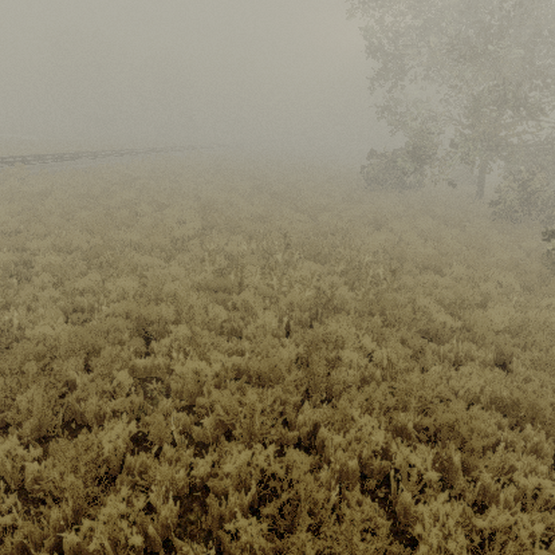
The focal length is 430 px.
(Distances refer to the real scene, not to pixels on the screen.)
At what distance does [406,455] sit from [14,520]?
12.2 feet

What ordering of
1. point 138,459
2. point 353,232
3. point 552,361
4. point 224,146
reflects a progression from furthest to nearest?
point 224,146
point 353,232
point 552,361
point 138,459

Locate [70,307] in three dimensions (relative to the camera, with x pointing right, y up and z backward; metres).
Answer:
(-3.85, -0.57, -8.18)

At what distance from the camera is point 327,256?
11.9 meters

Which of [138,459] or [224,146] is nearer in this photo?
[138,459]

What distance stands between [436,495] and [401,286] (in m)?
6.12

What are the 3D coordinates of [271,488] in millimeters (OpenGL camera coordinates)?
(-56, -2264, -4569)

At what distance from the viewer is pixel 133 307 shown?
730 centimetres

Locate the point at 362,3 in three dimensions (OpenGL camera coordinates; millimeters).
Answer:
(4269, 13603, -21354)

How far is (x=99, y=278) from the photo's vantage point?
885 centimetres

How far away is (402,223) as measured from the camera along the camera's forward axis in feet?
51.5

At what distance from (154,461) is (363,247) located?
9.50 meters

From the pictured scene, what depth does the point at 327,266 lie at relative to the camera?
11.3 meters

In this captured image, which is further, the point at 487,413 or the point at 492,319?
the point at 492,319

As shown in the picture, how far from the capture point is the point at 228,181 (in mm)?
24556

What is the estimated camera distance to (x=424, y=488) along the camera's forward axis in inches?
170

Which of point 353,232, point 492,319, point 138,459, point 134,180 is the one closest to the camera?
point 138,459

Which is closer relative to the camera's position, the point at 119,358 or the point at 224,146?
the point at 119,358

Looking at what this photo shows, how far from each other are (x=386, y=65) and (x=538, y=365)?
806 inches

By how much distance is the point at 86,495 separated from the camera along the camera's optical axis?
4.18 meters

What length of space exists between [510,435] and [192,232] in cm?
977

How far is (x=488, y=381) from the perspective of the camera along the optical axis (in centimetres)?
603
